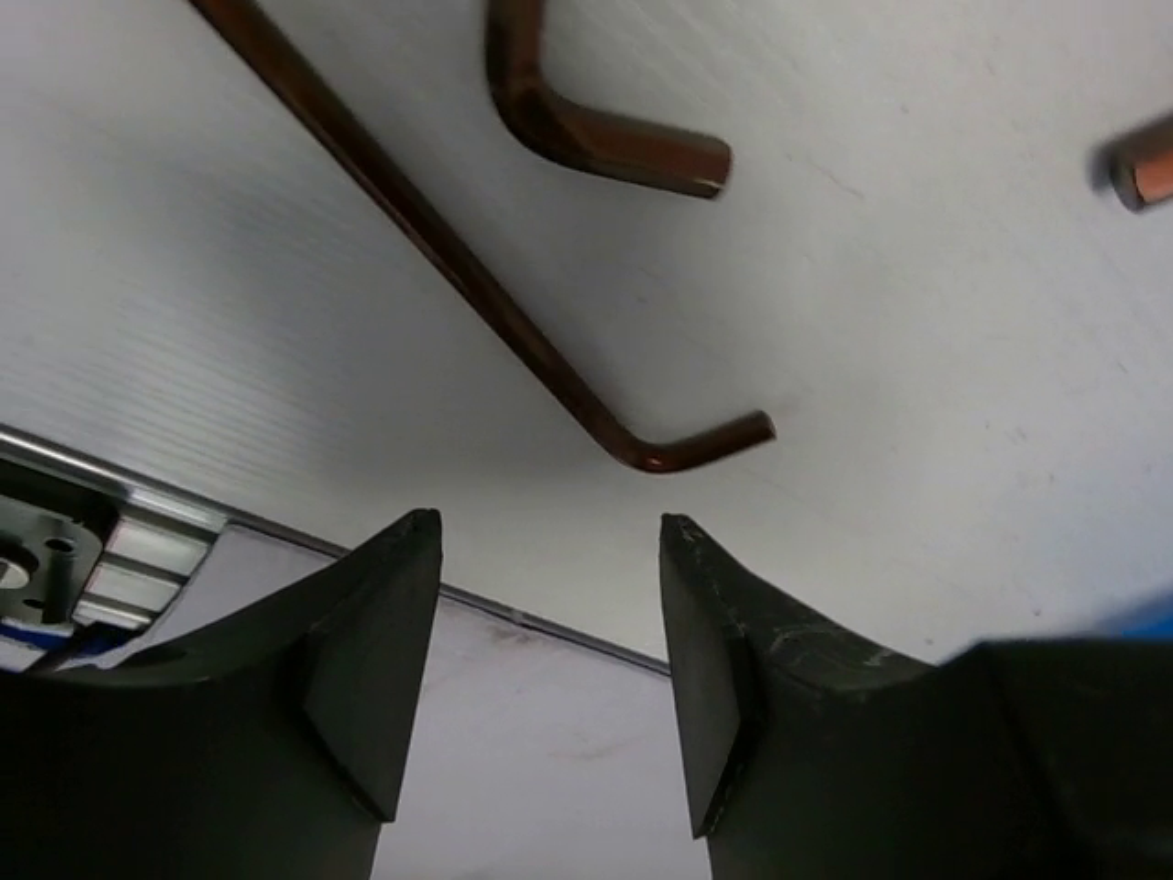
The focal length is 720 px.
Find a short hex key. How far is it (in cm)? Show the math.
Pixel: (596, 142)
Endpoints: (486, 36), (691, 196)
Apparent span = sqrt((691 - 486)**2 + (196 - 36)**2) = 260 px
Actual span ~ 3.9 cm
Depth = focal length * actual span / apparent span = 720 * 3.9 / 260 = 10.8 cm
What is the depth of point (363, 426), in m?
0.166
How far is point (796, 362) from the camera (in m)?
0.150
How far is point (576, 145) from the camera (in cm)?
11.0
